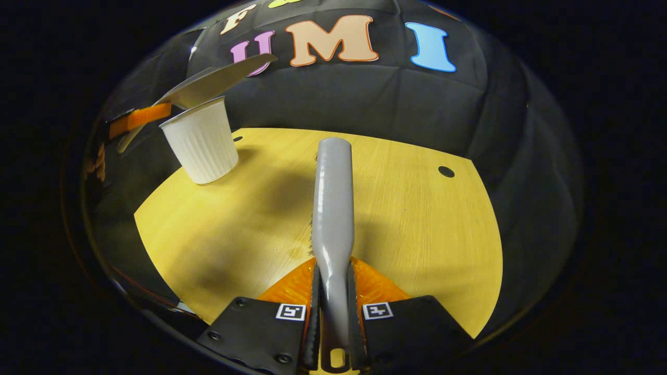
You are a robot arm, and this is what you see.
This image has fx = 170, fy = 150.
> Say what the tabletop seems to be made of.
It seems to be made of wood or a wood-look laminate.
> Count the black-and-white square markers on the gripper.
There are two square markers on the gripper.
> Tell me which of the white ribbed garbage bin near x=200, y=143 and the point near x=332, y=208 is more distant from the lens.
white ribbed garbage bin
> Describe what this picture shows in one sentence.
A fisheye view shows a gripper holding a grey tool over a yellowish table, with a white ribbed container on the left and colourful letters on a dark backdrop behind.
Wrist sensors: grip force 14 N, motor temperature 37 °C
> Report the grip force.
14 N
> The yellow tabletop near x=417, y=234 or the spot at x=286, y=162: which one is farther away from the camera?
spot at x=286, y=162
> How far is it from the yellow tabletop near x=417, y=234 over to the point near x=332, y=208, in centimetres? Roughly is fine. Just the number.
19
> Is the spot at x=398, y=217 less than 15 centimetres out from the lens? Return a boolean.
False
